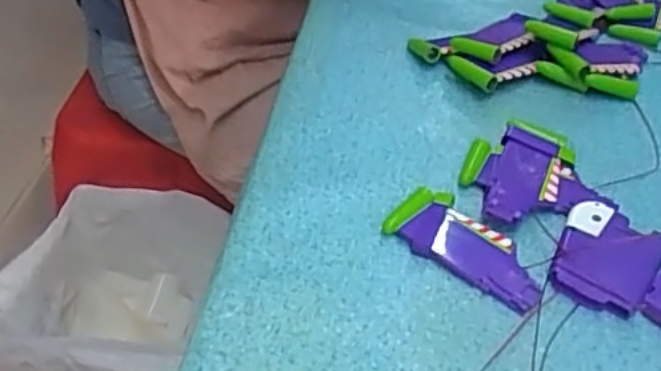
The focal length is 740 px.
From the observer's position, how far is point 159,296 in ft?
3.03

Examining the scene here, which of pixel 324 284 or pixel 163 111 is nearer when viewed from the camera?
pixel 324 284

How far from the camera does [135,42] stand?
799mm

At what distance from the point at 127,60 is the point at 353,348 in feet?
1.85

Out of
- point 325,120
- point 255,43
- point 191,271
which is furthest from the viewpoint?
point 191,271

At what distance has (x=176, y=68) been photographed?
2.520ft

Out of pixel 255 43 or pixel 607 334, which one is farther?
pixel 255 43

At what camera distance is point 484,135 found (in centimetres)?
46.6

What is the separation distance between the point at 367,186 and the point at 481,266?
87 millimetres

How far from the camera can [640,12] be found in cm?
56.3

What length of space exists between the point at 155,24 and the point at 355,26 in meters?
0.29

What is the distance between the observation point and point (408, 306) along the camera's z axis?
37.0 cm

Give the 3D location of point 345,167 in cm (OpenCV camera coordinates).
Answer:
(0.9, -1.1, 44.8)

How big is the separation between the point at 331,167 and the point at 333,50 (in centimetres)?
13.3

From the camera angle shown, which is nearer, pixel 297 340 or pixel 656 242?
pixel 297 340

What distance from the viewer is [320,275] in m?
0.38

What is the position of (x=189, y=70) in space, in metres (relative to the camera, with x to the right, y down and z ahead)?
(-0.145, -0.119, 0.768)

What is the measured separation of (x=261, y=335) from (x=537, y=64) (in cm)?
28.3

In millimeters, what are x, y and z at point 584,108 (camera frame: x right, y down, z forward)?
(169, -51, 493)

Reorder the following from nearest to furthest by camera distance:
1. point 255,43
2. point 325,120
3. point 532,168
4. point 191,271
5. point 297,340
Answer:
point 297,340
point 532,168
point 325,120
point 255,43
point 191,271

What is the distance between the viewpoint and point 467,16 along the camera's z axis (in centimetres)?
58.5

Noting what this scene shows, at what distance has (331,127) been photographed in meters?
0.48

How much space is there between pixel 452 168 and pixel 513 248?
73 mm
